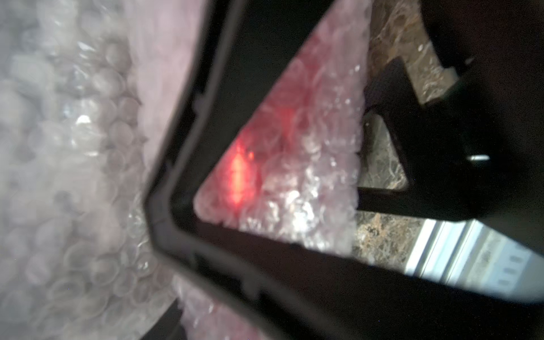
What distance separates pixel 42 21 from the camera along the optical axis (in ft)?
0.23

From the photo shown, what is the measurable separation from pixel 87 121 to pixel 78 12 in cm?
3.8

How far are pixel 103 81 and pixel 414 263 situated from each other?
8.60 inches

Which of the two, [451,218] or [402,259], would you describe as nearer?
[451,218]

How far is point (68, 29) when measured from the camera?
0.237ft

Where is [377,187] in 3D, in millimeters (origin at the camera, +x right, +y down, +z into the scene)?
(72, 11, 123)

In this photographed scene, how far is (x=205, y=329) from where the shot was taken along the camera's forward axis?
2.58 inches

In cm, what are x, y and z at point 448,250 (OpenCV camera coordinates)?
(14.5, 6.0, 15.0)

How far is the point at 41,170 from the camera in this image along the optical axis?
7.7cm

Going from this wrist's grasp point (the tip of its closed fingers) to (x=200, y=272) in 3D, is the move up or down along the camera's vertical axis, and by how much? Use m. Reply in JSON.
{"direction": "up", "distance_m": 0.025}

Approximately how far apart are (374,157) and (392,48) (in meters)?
0.06

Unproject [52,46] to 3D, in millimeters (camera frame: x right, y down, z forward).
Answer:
(-81, -44, 72)

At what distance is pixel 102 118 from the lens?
7.9 centimetres

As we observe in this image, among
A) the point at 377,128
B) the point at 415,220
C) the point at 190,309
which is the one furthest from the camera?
the point at 415,220

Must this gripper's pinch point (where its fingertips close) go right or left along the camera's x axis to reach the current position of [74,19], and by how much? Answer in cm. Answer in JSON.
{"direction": "left", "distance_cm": 7.3}

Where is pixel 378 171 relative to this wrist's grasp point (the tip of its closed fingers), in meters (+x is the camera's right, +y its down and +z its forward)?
(0.072, -0.049, 0.026)

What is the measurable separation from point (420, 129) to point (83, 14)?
5.39 inches

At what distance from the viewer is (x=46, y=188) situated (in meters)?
0.08

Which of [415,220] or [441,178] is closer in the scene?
[441,178]

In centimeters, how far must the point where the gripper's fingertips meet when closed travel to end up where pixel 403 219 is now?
10.6

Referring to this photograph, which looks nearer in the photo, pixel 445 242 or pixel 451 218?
pixel 451 218

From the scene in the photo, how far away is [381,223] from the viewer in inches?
5.12

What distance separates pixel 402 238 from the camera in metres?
0.14

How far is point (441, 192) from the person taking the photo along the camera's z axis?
0.07 metres

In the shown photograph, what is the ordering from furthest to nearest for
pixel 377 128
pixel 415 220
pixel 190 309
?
pixel 415 220 → pixel 377 128 → pixel 190 309

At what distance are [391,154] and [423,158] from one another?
0.161 ft

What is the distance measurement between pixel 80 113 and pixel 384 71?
12.7 cm
